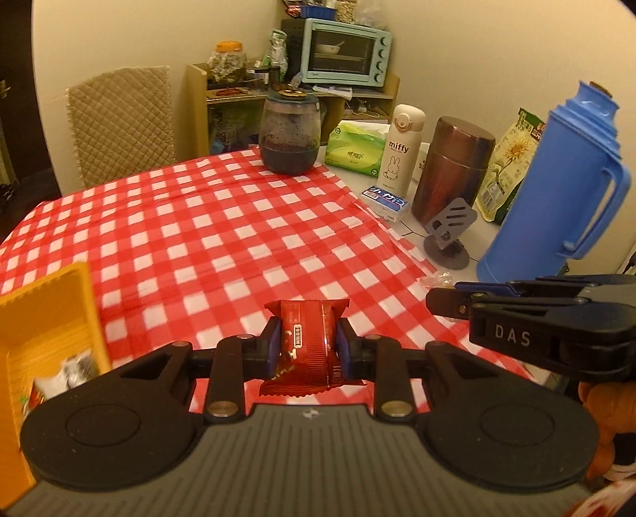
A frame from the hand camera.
shallower of pixel (521, 229) and pixel (411, 57) ... Pixel (521, 229)
camera range to pixel (78, 251) ... 374 millimetres
pixel (552, 332) depth ... 82 millimetres
depth order pixel (442, 406) vs pixel (367, 161) - farther ... Pixel (367, 161)
